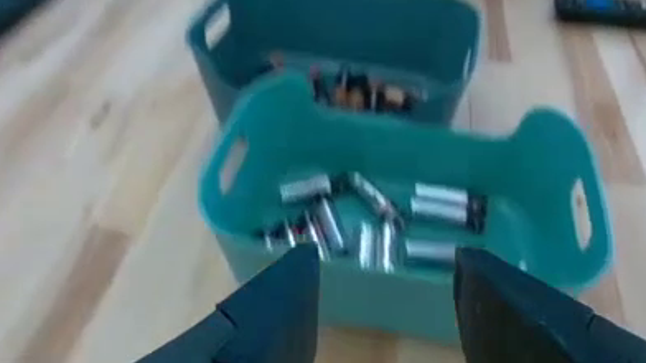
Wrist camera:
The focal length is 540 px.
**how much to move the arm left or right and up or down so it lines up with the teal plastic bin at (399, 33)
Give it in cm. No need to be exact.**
Right by 4 centimeters, then up by 2 centimeters

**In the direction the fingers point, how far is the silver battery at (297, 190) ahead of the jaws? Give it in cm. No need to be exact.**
24 centimeters

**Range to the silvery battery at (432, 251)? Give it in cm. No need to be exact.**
33 centimeters

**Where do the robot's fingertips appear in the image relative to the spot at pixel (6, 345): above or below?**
Above

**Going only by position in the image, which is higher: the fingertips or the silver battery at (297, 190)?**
The silver battery at (297, 190)

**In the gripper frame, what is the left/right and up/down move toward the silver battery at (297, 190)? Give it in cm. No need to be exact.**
Left by 4 centimeters, then down by 7 centimeters

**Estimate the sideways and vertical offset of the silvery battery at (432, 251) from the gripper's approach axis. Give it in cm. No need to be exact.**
Right by 5 centimeters, then down by 10 centimeters

